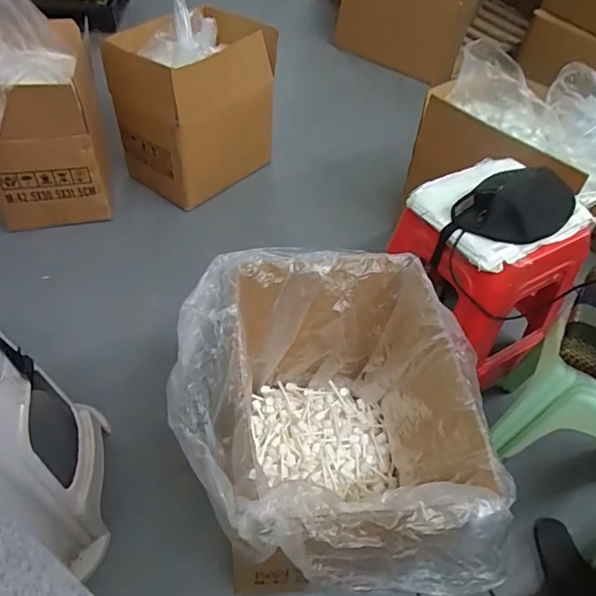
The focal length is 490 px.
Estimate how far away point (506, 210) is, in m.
0.912
